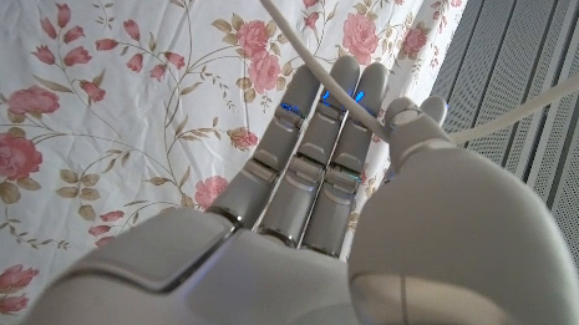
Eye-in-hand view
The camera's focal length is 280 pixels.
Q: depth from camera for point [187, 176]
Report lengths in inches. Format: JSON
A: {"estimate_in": 17.9}
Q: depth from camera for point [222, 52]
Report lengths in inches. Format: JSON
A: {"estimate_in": 18.0}
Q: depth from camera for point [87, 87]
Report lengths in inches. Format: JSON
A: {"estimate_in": 15.9}
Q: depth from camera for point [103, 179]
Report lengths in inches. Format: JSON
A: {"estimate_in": 16.4}
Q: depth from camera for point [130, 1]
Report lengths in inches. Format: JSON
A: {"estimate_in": 16.2}
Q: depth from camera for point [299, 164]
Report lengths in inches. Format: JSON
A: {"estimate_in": 4.5}
